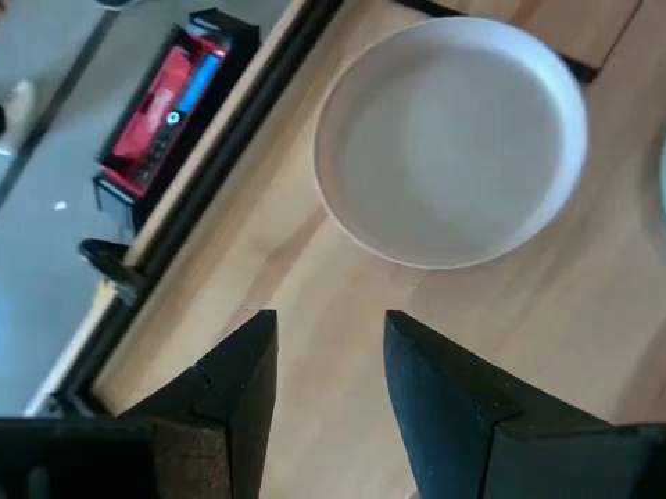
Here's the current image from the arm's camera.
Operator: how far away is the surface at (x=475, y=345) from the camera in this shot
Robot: ~320 mm
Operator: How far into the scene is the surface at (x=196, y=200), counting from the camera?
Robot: ~380 mm
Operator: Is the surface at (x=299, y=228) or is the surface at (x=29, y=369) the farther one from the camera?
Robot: The surface at (x=29, y=369)
